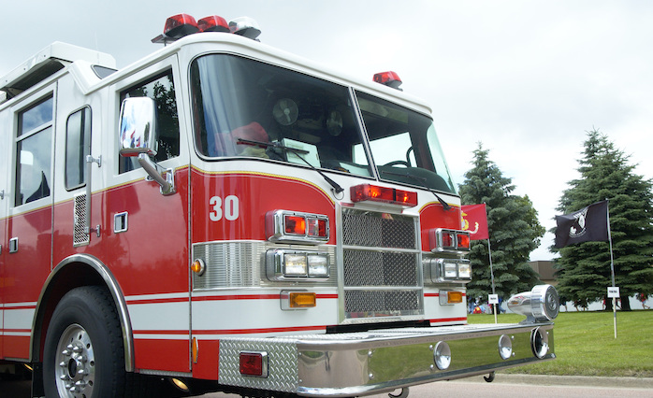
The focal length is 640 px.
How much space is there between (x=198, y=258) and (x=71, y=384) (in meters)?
1.58

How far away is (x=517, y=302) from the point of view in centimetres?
457

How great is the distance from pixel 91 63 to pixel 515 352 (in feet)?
13.1

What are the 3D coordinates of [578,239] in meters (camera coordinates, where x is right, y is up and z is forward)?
(6.48, -1.05, 16.45)

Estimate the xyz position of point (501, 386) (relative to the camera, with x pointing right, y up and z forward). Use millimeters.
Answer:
(2186, -2337, 7980)

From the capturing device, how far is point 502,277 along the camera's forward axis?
34.2 metres

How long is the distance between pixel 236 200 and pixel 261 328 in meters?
0.75

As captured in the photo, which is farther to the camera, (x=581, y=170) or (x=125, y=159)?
(x=581, y=170)

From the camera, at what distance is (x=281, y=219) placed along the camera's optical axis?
3723mm

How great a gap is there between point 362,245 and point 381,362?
3.79 feet

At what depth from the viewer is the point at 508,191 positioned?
3731 centimetres

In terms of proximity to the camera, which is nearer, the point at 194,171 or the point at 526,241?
the point at 194,171

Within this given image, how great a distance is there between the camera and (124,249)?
4.34 meters

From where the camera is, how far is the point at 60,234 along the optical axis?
16.3ft

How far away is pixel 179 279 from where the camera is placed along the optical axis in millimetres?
3896

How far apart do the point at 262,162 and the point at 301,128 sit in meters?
0.69

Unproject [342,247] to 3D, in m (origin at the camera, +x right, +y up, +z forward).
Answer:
(0.11, -0.31, 4.14)

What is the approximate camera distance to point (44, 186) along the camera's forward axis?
5.31 meters

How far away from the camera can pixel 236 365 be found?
3494 mm

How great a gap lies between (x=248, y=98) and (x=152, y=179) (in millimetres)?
810

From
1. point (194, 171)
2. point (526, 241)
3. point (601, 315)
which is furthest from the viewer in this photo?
point (526, 241)

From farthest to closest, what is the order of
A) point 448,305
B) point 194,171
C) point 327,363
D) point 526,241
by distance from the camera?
point 526,241 > point 448,305 > point 194,171 > point 327,363

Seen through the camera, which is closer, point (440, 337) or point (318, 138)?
point (440, 337)
